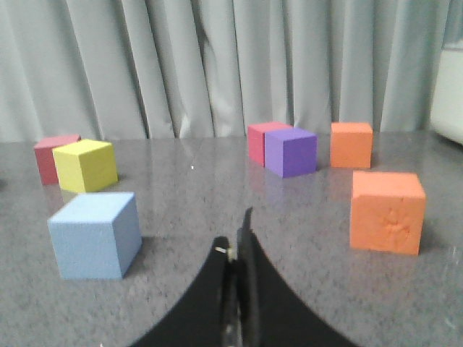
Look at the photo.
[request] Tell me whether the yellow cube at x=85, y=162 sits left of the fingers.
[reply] yes
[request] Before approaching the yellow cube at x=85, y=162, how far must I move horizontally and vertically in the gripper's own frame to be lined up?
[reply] Move 208 millimeters to the left and 103 millimeters down.
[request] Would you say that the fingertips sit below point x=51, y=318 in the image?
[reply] No.
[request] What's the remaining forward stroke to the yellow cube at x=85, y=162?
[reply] 375 millimeters from the fingertips.
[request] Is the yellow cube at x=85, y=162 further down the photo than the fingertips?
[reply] No.
